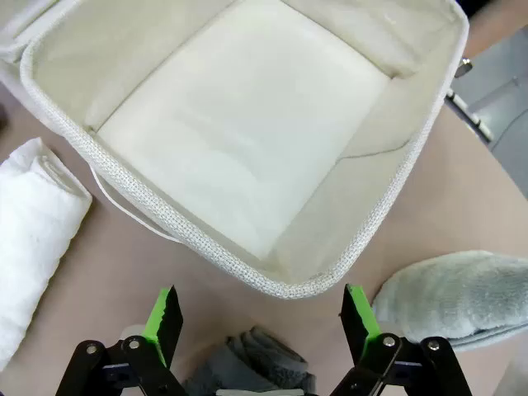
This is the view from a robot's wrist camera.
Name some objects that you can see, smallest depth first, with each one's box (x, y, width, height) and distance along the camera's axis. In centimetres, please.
rolled gray towel: [374, 251, 154, 100]; 13.0 cm
rolled white towel: [0, 138, 92, 233]; 16.8 cm
rolled gray towel: [183, 328, 132, 68]; 18.0 cm
white fabric storage basket: [21, 0, 447, 299]; 26.9 cm

